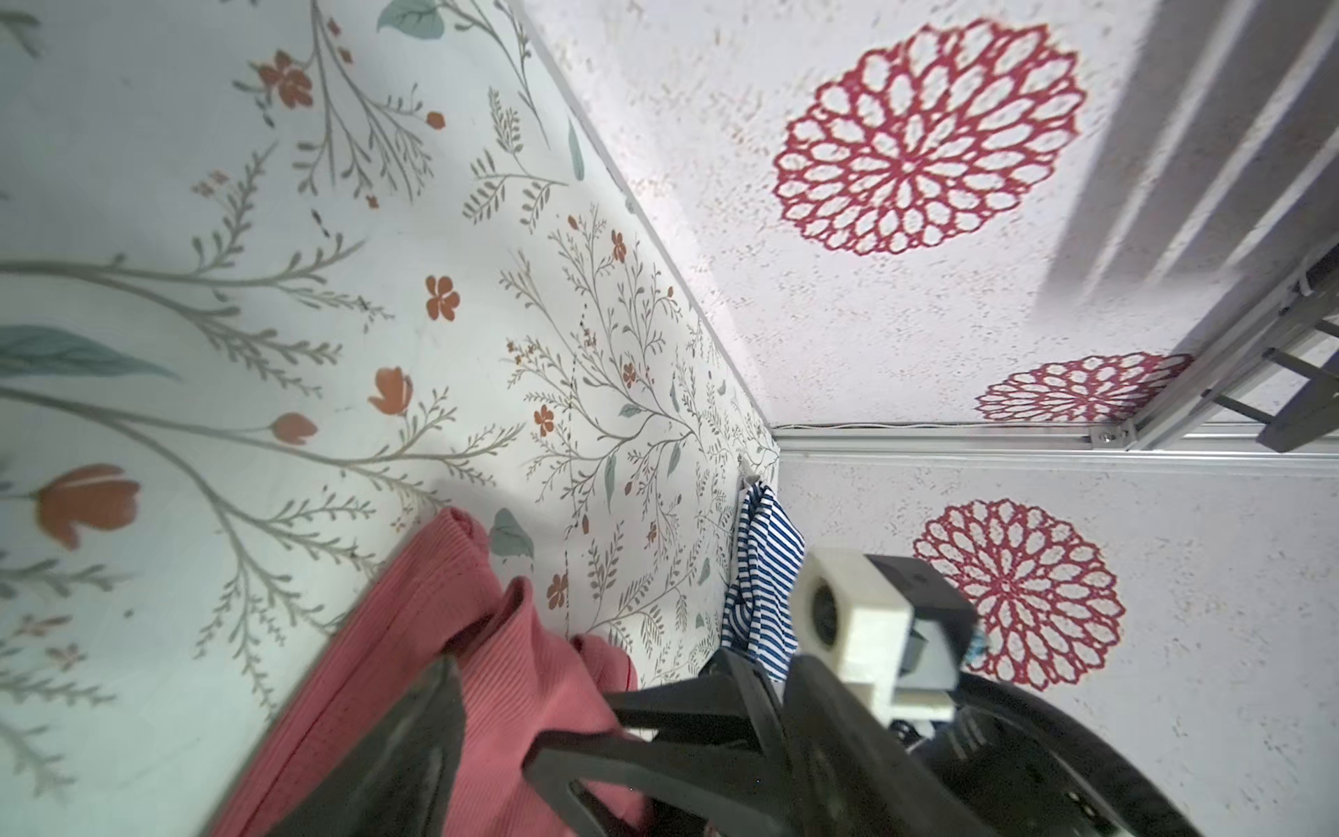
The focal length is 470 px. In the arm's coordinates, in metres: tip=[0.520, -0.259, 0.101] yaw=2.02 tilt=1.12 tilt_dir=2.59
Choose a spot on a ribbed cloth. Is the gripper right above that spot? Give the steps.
Ribbed cloth: pixel (532, 681)
Going straight down, the gripper lands at: (342, 603)
Offset right in the image ~ 0.028 m
Offset up in the image ~ -0.022 m
Image right, in the arm's axes = (cos(yaw), sin(yaw)) = (cos(2.02), sin(2.02)) = (-0.434, 0.901)
Image up, in the arm's axes = (-sin(yaw), cos(yaw)) = (-0.901, -0.434)
Move = offset right * image right + offset up * image up = 0.028 * (-0.434, 0.901) + (-0.022) * (-0.901, -0.434) = (0.008, 0.035) m
Target = tip + move = (0.520, -0.259) + (0.008, 0.035) = (0.528, -0.224) m
Length of the move = sqrt(0.008**2 + 0.035**2) = 0.036 m
Lined up (within 0.02 m)? 0.036 >= 0.02, so no
